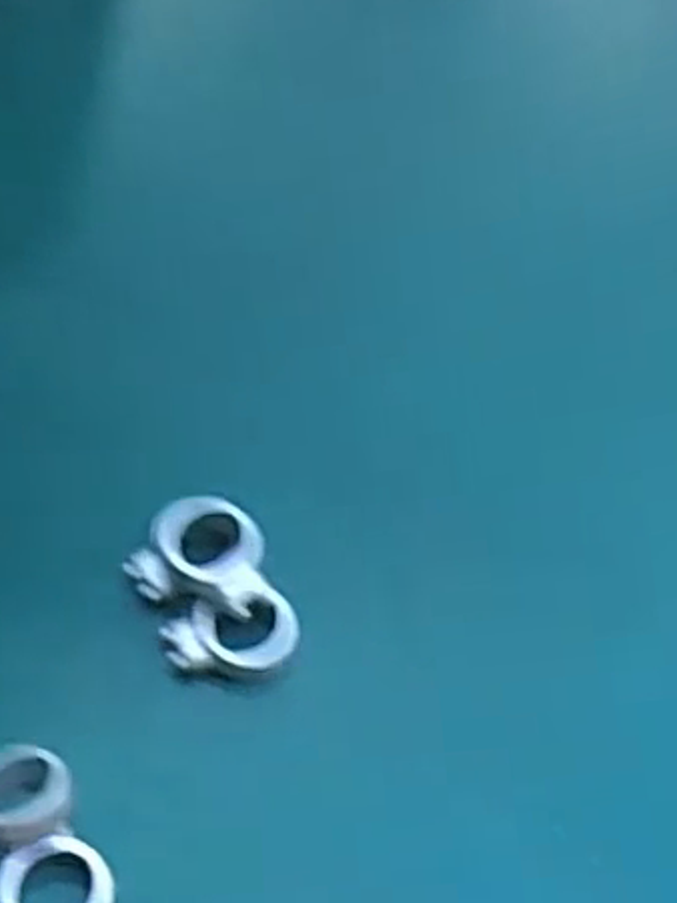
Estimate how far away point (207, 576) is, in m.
0.32
